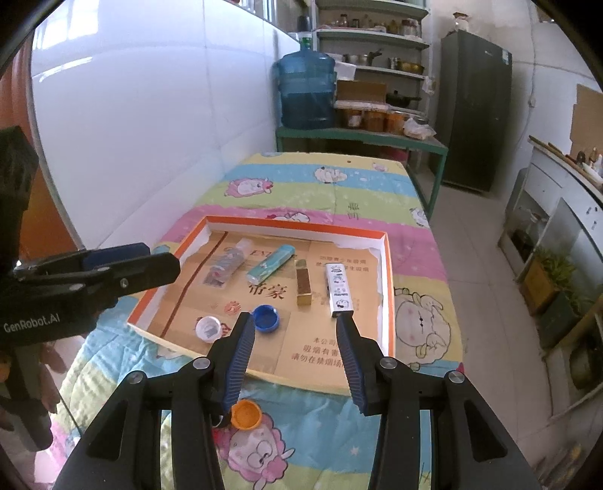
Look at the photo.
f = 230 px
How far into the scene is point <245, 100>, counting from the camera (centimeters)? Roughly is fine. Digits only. 63
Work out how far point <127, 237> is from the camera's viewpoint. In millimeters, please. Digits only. 318
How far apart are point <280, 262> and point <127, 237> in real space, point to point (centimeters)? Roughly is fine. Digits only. 27
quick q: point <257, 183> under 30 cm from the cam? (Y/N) N
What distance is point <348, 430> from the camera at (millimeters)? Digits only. 167
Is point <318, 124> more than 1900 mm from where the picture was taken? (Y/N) N
